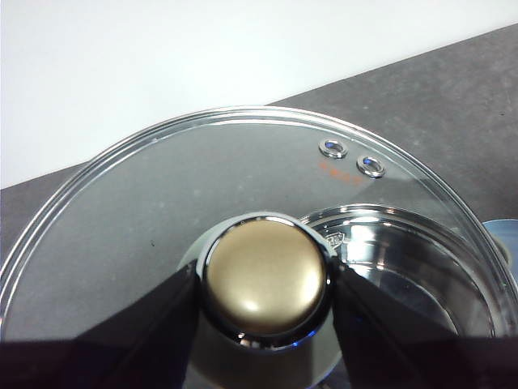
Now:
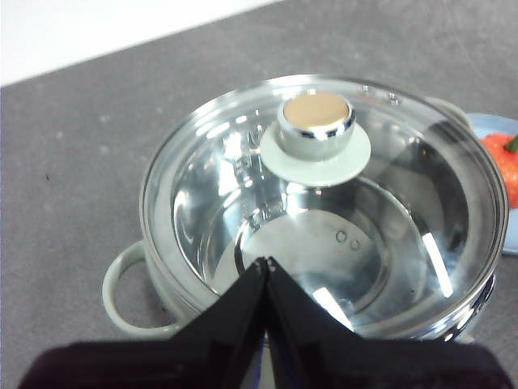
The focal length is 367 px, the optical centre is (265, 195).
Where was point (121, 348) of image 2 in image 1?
on the gripper
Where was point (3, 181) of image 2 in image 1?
[119, 244]
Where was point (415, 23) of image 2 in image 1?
[475, 109]
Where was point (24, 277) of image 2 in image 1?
hidden
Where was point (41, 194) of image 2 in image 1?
[148, 259]
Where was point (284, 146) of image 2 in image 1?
hidden
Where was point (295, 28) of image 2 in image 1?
[360, 111]
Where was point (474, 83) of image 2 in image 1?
out of view
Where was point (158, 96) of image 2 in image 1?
[239, 174]
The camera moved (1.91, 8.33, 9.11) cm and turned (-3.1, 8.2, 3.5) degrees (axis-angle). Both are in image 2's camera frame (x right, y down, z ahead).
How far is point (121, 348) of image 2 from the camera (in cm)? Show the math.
Match in image 1: it moves with the camera, so can't triangulate
Estimated depth ≈ 5.6 cm
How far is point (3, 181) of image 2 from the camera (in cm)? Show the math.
Match in image 1: (119, 244)
Lens distortion: small
With the camera's turn undone = (119, 244) rotated by (3.1, -8.2, -3.5) degrees = (58, 238)
Parallax in y = 238 − 181 = 57 px
Pixels from centre = 238 − 195 = 43 px
Depth = (focal length × move down − pixels from centre × move ahead) / parallax = (367 × 8.33 − 43 × 9.11) / 57 = (3057.11 − 391.73) / 57 = 2665.38 / 57 = 46.8 cm
